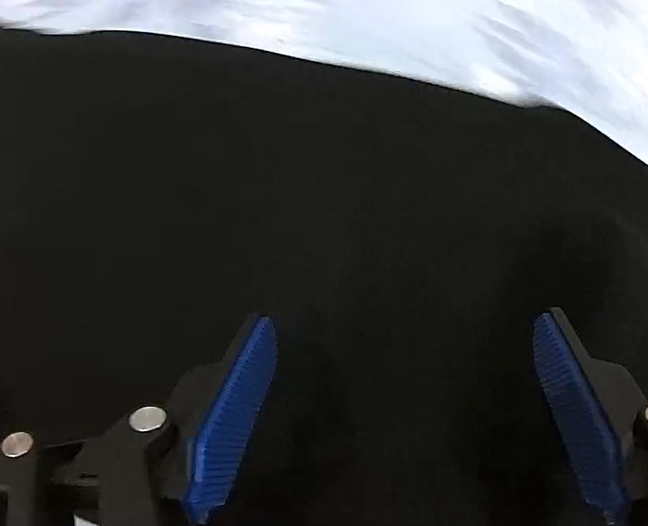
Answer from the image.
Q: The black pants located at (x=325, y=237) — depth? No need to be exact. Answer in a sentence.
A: The black pants located at (x=325, y=237) appear at a camera distance of 18 cm.
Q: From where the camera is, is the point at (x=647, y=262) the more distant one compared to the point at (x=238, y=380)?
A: Yep
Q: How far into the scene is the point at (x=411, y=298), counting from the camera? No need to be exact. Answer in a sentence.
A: The distance from the camera to the point at (x=411, y=298) is 18 cm.
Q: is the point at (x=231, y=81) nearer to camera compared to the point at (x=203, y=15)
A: Yep
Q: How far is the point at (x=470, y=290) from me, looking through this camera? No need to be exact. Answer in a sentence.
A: The depth at the point at (x=470, y=290) is 18 cm.
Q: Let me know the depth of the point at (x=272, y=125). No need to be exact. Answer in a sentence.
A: The distance between the lens and the point at (x=272, y=125) is 20 cm.
